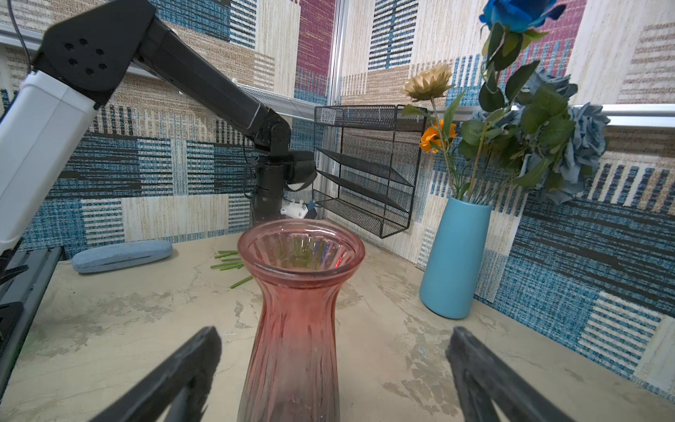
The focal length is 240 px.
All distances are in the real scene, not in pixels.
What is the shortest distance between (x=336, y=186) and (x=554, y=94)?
0.67 meters

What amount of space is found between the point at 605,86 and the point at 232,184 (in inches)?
34.01

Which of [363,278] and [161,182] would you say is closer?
[363,278]

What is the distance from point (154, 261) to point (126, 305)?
0.15 meters

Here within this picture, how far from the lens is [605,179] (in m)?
0.41

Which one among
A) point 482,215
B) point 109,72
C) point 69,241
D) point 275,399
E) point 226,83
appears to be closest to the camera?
point 275,399

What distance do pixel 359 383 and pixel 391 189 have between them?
1.730ft

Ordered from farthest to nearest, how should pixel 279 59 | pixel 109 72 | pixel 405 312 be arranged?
pixel 279 59, pixel 405 312, pixel 109 72

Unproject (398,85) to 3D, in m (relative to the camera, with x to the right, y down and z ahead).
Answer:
(0.187, -0.334, 0.691)

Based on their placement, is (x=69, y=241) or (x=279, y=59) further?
(x=279, y=59)

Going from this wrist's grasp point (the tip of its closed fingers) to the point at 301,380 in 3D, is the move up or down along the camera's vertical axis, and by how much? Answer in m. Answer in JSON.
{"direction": "down", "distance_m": 0.078}

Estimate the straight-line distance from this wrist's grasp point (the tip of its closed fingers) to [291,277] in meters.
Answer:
0.07

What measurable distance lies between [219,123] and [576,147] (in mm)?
774

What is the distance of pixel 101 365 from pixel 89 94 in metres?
0.31

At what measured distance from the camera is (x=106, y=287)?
1.430 feet

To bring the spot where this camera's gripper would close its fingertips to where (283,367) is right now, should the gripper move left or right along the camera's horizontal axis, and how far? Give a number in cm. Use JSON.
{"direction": "left", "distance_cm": 3.8}

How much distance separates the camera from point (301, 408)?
19.3 cm

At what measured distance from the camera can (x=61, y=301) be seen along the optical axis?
1.289ft

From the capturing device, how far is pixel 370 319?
1.445 feet

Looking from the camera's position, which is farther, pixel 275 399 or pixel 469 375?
pixel 275 399

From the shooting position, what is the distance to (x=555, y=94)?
1.016 feet

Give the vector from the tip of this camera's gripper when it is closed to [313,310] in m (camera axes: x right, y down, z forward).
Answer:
(-0.014, 0.019, 0.078)

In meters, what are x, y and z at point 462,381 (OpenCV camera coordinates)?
(0.047, 0.059, 0.086)

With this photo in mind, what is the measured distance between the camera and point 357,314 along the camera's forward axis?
1.467 feet

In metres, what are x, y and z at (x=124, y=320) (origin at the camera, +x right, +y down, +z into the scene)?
(-0.329, 0.165, 0.371)

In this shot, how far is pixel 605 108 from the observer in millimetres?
368

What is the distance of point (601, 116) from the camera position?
1.086 ft
